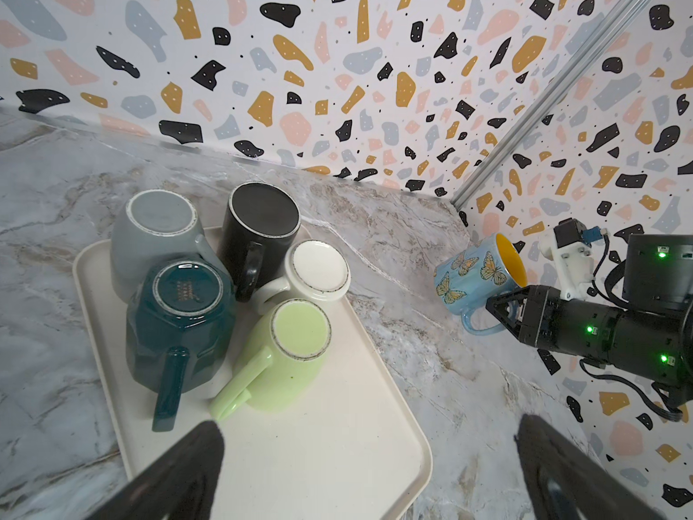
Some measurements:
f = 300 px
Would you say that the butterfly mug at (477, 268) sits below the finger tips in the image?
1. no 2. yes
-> 1. no
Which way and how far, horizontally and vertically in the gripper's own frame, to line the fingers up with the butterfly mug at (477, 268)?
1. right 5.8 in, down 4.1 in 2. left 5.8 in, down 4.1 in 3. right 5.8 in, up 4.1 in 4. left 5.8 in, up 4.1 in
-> 1. right 5.8 in, down 4.1 in
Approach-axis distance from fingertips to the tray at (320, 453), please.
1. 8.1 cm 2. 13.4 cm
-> 2. 13.4 cm
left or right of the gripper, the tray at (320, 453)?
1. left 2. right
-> 1. left
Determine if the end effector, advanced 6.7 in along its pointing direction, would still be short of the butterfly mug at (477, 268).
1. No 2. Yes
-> 2. Yes
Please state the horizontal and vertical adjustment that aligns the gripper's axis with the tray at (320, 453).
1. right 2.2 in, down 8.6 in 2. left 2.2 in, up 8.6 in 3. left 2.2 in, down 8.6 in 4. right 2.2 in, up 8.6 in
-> 3. left 2.2 in, down 8.6 in
